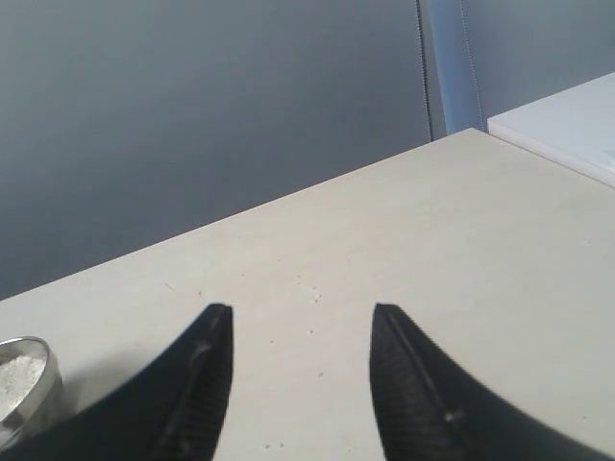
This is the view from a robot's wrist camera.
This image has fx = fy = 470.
Which is closest to the camera between the point at (380, 381) and the point at (564, 46)? point at (380, 381)
Quick one: depth of the point at (62, 54), in cm? 78.4
Does the point at (519, 230) appear closer to the camera than the point at (214, 367) in this picture? Write 1 for yes and 0 for no. 0
the depth at the point at (188, 237), in cm? 67.7
the depth at the point at (578, 303), in cm? 37.0
Estimate the true distance between the point at (188, 237) and the point at (62, 54). Report lengths in cm. 39.0
For the log: distance between the point at (214, 367) and the point at (519, 230), in cm? 43.9
